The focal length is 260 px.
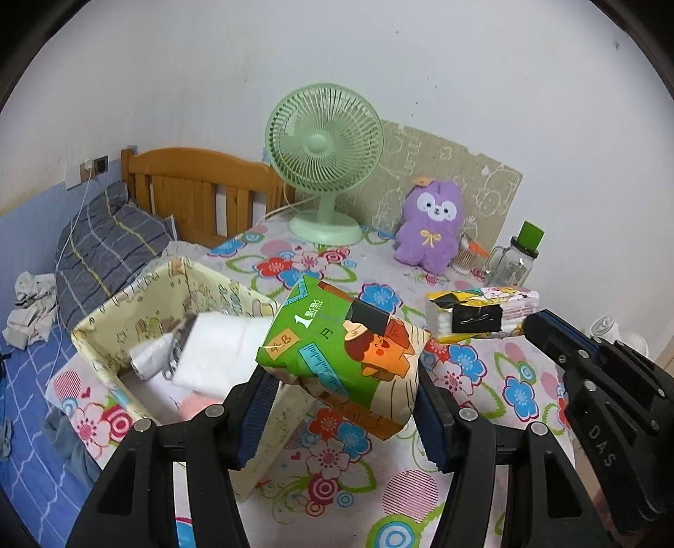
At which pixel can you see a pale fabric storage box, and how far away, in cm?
[126,304], 19.2 cm

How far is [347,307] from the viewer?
114 mm

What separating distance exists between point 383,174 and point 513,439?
638mm

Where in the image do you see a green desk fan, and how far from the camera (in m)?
(324,160), 0.403 m

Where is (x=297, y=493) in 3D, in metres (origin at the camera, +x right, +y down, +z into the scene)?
(-0.037, 0.176, 0.178)

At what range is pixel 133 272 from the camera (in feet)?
2.088

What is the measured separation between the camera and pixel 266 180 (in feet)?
2.153

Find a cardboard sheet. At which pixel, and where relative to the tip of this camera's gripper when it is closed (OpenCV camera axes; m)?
[472, 181], offset (0.321, -0.307, 0.396)

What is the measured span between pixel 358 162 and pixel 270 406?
0.419 metres

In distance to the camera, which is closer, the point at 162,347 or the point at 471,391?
the point at 162,347

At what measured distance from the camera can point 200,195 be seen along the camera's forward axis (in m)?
0.763

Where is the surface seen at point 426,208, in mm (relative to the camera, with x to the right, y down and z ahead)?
(186, -183, 513)

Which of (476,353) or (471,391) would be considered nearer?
(471,391)

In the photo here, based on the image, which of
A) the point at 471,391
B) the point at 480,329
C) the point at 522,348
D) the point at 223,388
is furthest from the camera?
the point at 522,348

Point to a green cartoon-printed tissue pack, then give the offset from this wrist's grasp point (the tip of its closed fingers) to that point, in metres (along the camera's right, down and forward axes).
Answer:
(337, 337), offset (-0.001, -0.017, -0.027)

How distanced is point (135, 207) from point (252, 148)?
23.70 inches

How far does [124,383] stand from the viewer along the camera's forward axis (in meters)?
0.199

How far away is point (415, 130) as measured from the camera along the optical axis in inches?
19.94

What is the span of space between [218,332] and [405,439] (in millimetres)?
214

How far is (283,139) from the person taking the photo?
39.9 cm

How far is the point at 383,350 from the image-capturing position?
0.331 feet
